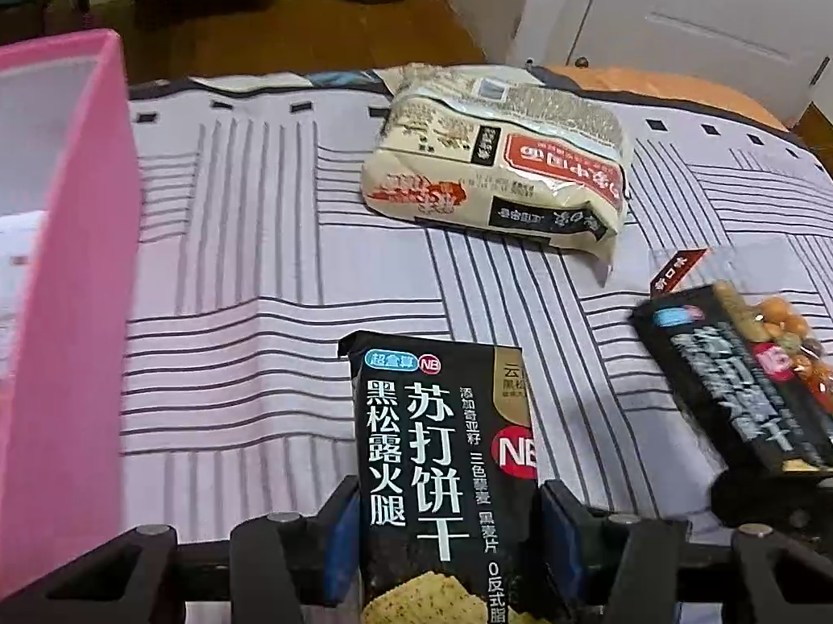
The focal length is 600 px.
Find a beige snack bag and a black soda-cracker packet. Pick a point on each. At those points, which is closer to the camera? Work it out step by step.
Beige snack bag: at (506, 169), depth ~ 28.5 cm
Black soda-cracker packet: at (441, 467), depth ~ 14.2 cm
Compare the depths: 14.2 < 28.5
Closer: black soda-cracker packet
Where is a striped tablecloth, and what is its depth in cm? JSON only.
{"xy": [280, 274], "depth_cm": 27.2}
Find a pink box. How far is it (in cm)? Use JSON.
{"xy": [62, 306], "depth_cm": 15.6}
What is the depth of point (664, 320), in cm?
18.8
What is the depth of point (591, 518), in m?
0.113
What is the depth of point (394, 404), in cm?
15.3
